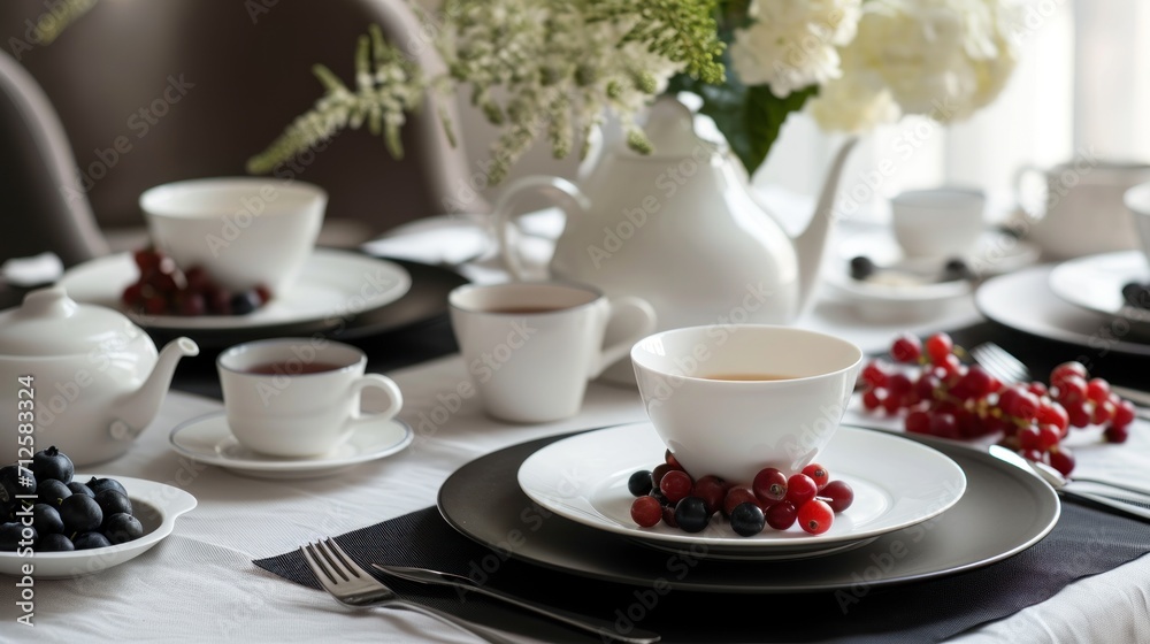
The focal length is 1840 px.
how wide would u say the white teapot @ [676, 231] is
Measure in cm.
19.5cm
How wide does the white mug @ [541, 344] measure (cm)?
10.8cm
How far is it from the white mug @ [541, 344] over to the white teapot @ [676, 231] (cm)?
12.0cm
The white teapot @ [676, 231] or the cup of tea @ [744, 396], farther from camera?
The white teapot
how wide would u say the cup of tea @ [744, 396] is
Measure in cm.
9.7cm
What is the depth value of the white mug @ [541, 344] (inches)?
40.4in
